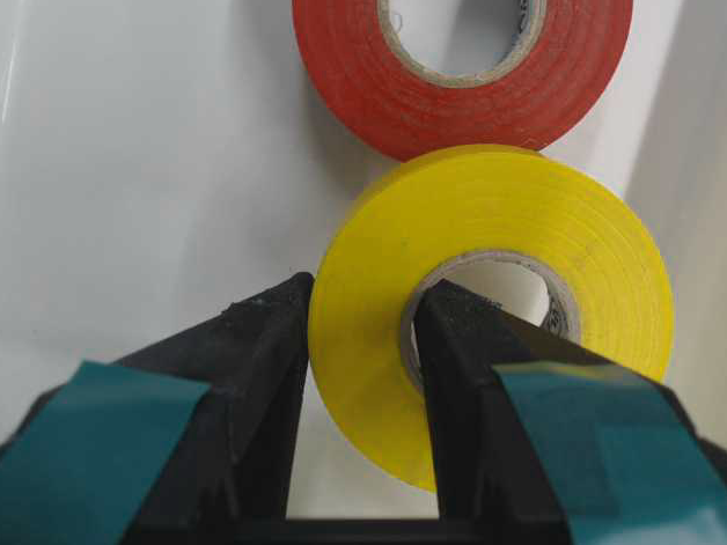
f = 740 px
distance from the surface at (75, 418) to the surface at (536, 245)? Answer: Around 3.1 in, point to point.
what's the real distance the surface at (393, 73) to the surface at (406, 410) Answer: I get 3.0 in.
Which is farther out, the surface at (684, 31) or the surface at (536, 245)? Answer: The surface at (684, 31) is further.
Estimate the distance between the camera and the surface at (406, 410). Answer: About 5.4 in from the camera.
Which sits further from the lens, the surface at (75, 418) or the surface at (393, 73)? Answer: The more distant is the surface at (393, 73).
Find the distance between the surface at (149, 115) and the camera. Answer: Approximately 7.4 in.
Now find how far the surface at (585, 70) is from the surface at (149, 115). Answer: My estimate is 4.2 in.
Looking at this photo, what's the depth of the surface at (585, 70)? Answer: The depth is 6.5 in.
